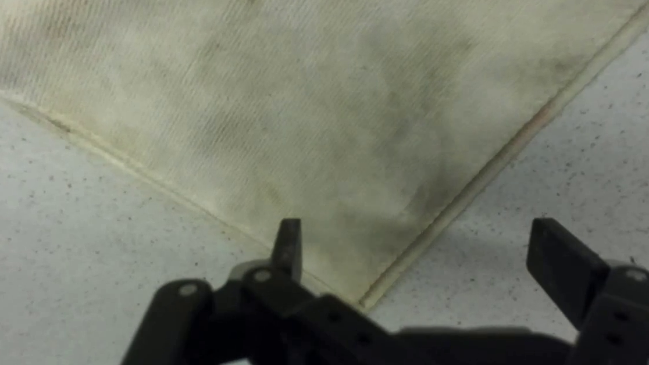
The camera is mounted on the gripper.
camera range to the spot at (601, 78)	19.4 cm
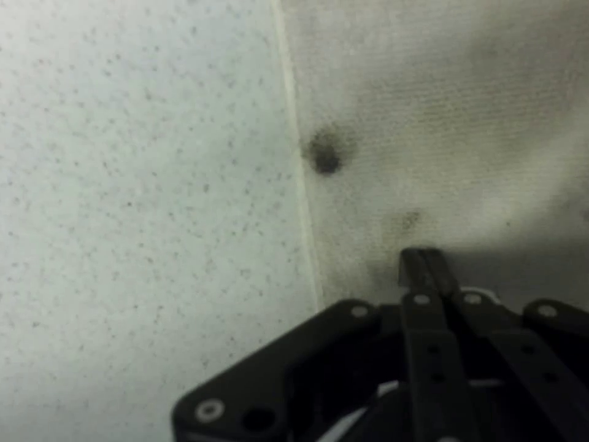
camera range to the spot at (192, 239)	18.6 cm
